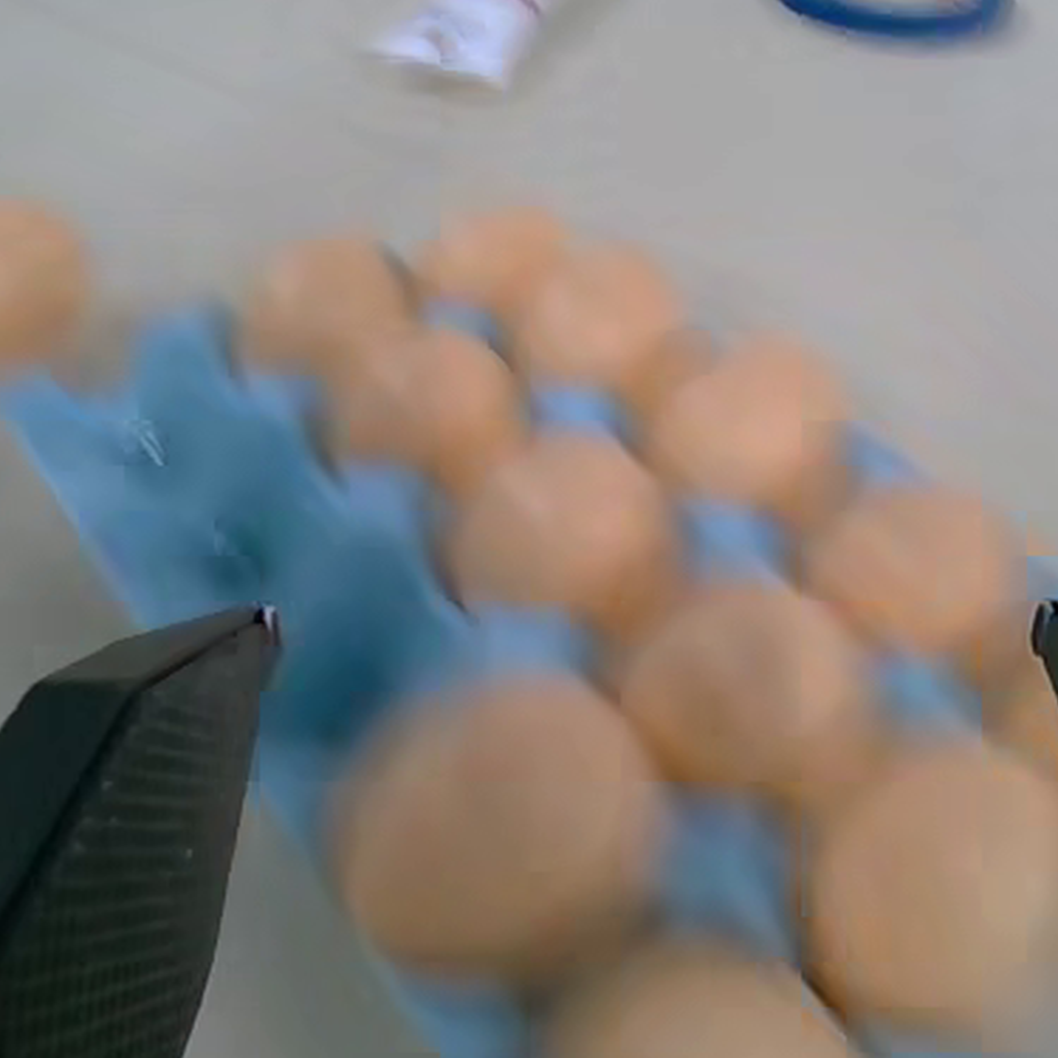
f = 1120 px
breadth of the egg at <497, 836>: 4.9 centimetres
